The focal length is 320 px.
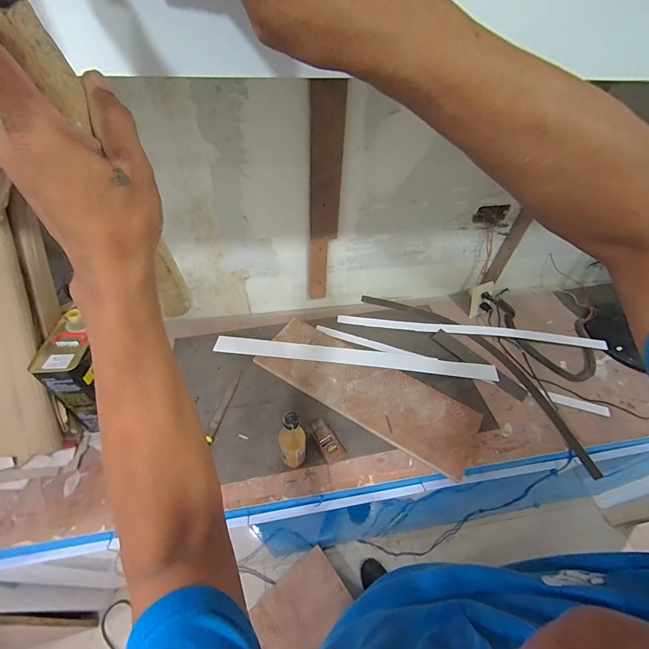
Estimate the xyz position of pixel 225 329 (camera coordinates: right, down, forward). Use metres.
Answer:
(-0.316, 0.016, 1.023)

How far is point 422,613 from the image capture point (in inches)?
10.94

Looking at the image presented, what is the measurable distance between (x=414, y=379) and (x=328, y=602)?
801mm

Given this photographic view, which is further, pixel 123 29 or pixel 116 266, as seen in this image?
pixel 123 29

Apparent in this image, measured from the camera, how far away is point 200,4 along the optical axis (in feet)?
0.781

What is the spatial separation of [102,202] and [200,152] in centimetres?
58.7

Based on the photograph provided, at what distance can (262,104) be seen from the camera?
62.8 centimetres

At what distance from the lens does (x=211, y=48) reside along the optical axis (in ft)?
0.847

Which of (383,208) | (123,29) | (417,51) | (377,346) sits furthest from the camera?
(377,346)

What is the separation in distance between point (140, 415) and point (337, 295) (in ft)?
2.875

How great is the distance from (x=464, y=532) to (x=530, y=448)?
2.623 ft

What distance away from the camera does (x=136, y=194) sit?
0.207m

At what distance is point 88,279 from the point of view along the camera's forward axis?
0.702 feet

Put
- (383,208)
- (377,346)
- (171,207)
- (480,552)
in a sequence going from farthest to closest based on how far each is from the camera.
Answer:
(480,552) > (377,346) > (383,208) > (171,207)

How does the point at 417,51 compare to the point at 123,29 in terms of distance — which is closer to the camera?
the point at 417,51

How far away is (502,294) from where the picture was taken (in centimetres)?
116.8

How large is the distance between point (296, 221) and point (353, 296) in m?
0.355

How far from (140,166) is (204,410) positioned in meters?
0.720

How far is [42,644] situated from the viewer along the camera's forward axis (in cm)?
111.0

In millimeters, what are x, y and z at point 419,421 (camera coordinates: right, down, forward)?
(244, 247, 820)

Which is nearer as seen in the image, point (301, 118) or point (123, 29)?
point (123, 29)

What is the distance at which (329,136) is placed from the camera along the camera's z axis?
0.677m

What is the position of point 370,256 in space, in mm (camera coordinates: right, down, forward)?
(140, -207, 978)
